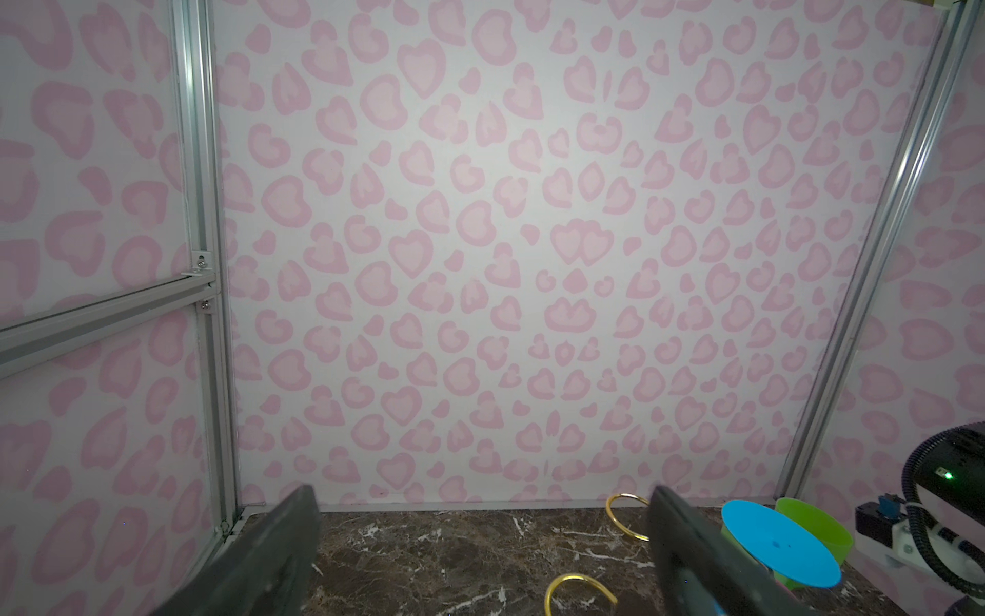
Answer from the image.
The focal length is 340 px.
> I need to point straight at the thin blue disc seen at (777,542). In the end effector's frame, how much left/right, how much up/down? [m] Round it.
0.25 meters to the right / 0.20 meters down.
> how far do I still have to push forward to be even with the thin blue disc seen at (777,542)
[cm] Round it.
11 centimeters.
